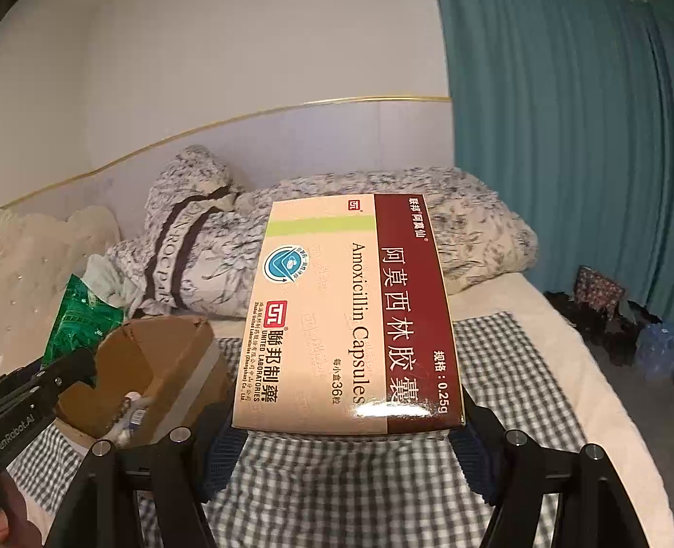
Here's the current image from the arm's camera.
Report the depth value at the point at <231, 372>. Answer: 543 mm.
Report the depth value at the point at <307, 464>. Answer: 346 mm.
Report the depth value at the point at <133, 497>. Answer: 48 mm.
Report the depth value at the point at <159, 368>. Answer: 519 mm.
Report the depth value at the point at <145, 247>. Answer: 726 mm.
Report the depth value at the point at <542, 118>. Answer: 1086 mm.
